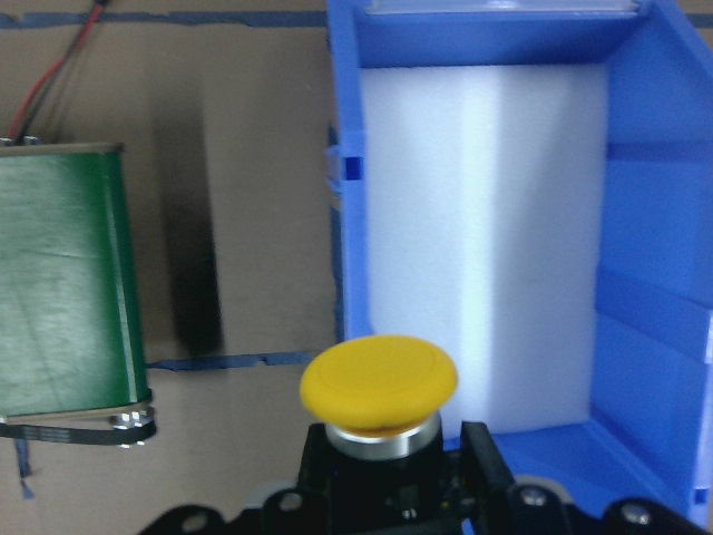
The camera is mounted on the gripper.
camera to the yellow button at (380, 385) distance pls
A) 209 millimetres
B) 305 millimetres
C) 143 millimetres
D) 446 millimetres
C) 143 millimetres

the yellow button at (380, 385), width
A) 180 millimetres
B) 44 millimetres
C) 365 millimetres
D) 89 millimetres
B) 44 millimetres

